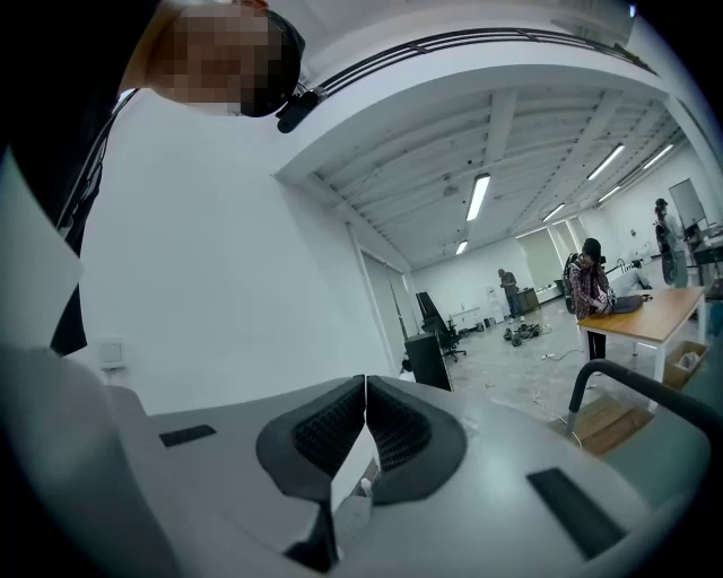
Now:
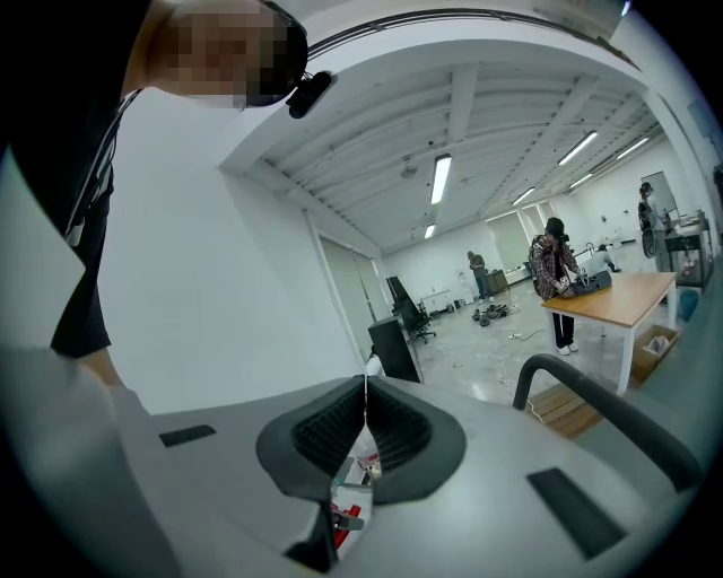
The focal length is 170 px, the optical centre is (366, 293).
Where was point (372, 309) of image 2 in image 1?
[403, 325]
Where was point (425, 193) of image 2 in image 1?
[460, 210]
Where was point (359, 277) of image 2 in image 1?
[392, 291]
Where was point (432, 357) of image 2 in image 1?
[463, 376]
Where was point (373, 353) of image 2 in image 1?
[405, 369]
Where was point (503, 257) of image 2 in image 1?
[534, 275]
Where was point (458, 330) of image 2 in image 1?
[488, 349]
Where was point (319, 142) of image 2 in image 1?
[367, 159]
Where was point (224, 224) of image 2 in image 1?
[281, 231]
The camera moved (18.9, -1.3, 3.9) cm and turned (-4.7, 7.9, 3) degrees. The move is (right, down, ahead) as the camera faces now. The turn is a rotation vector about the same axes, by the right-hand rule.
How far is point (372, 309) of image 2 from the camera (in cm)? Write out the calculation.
In image 1: (403, 325)
Lens distortion: small
Without the rotation = (403, 325) rotated by (4.7, -7.9, -3) degrees = (380, 309)
Shift in x = 380 - 372 = 8 px, too small to triangulate
Depth by eye ≈ 373.8 cm
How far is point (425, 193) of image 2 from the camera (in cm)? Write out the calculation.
In image 1: (460, 210)
Lens distortion: too large to triangulate
Depth by eye ≈ 281.3 cm
